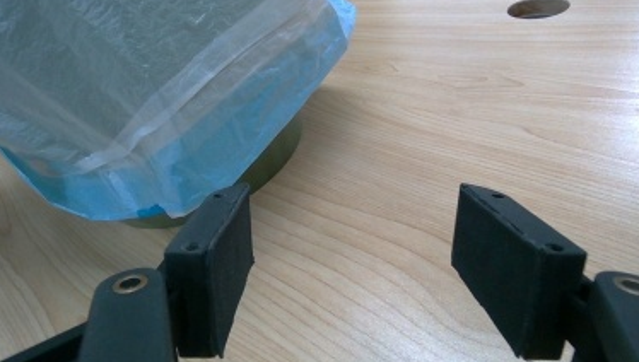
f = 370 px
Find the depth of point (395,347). I'd say 14.6 cm.
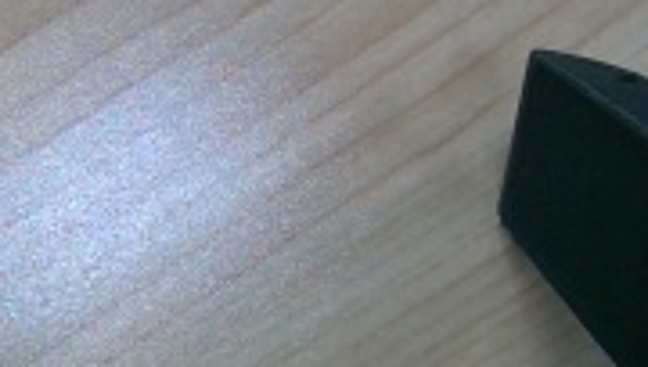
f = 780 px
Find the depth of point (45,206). I'd say 9.7 cm.
